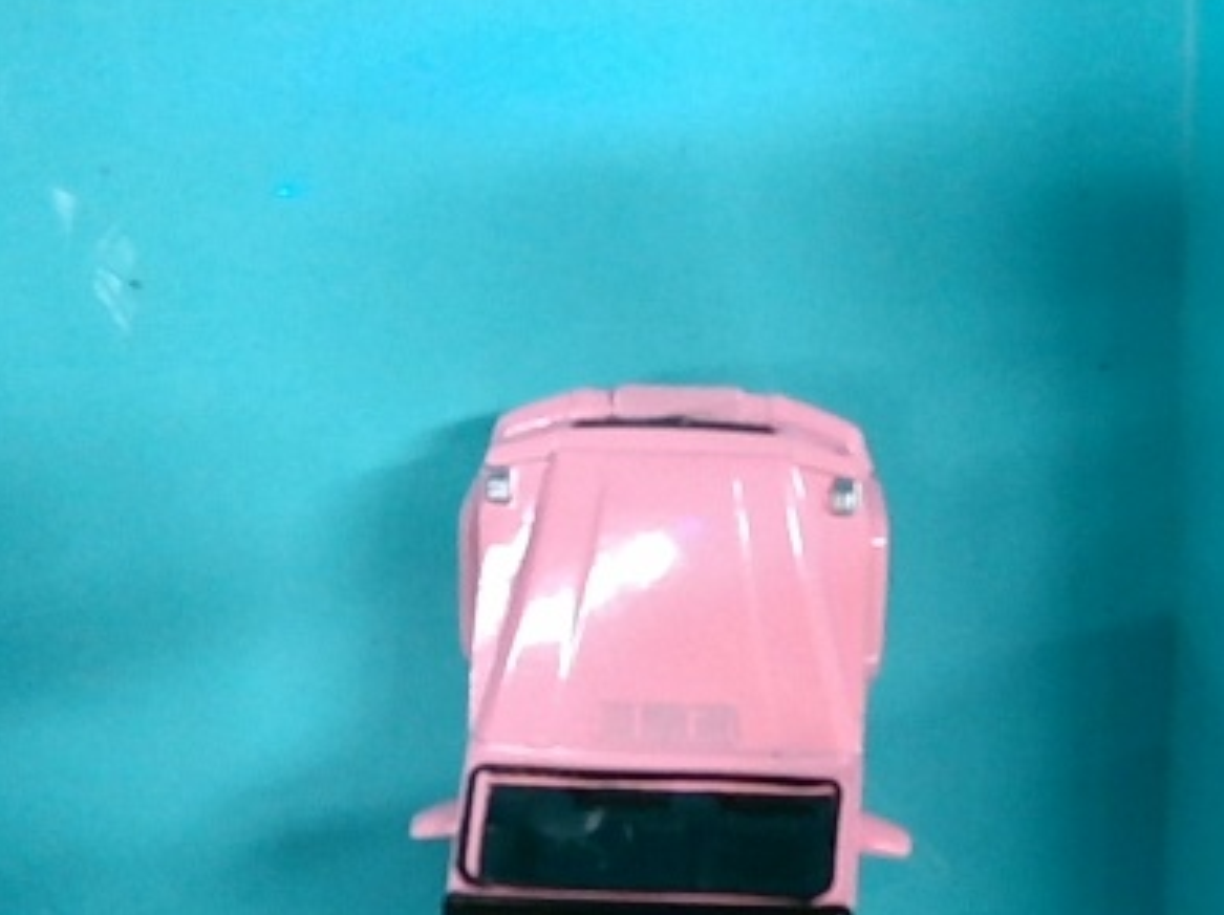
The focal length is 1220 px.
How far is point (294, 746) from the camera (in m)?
0.171
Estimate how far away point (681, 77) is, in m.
0.154
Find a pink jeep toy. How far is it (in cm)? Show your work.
Location: (678, 545)
Edges: (462, 638), (877, 649)
Apparent size = sqrt((877 - 462)^2 + (649 - 638)^2) = 415 px
Physical size ≈ 5.1 cm
Depth = focal length * physical size / apparent size = 1220 * 5.1 / 415 = 15.0 cm
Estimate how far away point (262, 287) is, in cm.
14.8
